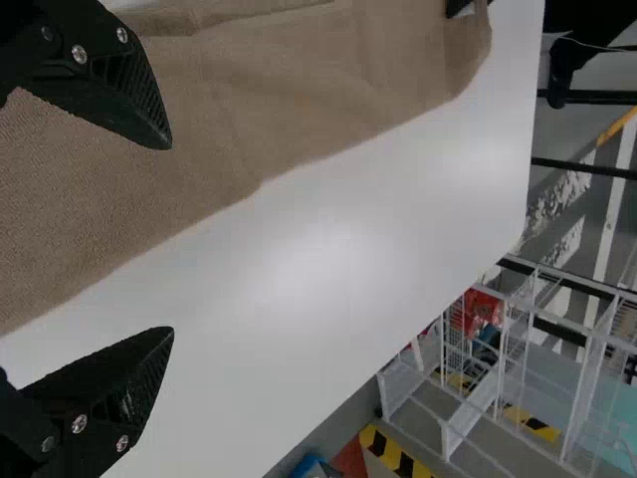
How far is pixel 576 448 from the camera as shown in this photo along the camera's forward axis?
1.825m

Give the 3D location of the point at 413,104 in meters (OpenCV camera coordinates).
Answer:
(0.120, -0.176, 0.517)

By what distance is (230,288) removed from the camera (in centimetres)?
41.2

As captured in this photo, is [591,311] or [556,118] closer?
[556,118]

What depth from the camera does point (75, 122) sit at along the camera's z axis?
10.69 inches

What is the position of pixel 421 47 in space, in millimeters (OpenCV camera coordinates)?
(127, -246, 504)

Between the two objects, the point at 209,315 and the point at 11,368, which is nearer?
the point at 11,368

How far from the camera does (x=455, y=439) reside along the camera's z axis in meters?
1.906

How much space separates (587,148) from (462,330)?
301.6cm

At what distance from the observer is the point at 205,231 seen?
0.377 m

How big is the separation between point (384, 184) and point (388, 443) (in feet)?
6.732

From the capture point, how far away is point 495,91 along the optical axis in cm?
65.5

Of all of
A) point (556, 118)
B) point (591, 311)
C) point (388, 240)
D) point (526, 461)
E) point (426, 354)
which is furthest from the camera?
point (591, 311)

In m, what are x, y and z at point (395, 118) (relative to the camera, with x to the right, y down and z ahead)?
(0.092, -0.151, 0.497)

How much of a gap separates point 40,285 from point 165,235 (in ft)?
0.319

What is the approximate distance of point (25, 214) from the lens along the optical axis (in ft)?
0.870

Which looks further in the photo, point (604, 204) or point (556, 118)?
point (604, 204)

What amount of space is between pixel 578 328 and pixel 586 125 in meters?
3.069

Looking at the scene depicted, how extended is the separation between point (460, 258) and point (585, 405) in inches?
49.62

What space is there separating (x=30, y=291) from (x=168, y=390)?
0.171 m

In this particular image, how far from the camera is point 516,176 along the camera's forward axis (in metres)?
0.792

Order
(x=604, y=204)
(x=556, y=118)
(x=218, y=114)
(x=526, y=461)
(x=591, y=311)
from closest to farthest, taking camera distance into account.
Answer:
(x=218, y=114) → (x=526, y=461) → (x=556, y=118) → (x=604, y=204) → (x=591, y=311)

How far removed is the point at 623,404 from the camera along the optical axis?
2.012 meters
